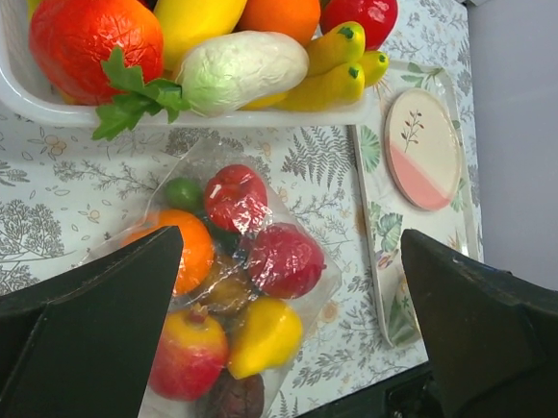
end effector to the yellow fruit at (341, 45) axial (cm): 19
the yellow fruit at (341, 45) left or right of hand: right
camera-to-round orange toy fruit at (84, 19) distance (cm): 20
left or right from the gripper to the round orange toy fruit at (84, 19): left
